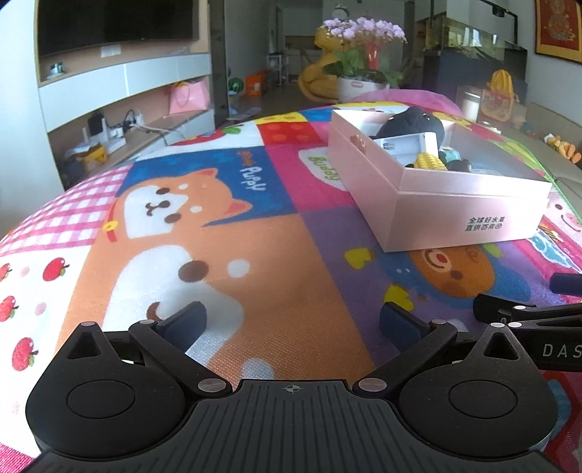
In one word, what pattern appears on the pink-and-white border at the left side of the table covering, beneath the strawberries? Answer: Checkered
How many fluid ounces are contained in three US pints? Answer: Three US pints contain 48 US fluid ounces.
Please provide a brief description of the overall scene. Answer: A black two-fingered gripper is positioned above a table covered with a colourful, glossy cartoon-print sheet. An open box holding several assorted items stands on the table, and a furnished room with shelving and a flower arrangement is visible behind it.
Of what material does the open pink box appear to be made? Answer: Cardboard or stiff paperboard
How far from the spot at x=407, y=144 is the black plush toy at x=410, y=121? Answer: 51 millimeters
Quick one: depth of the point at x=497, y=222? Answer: 185 millimeters
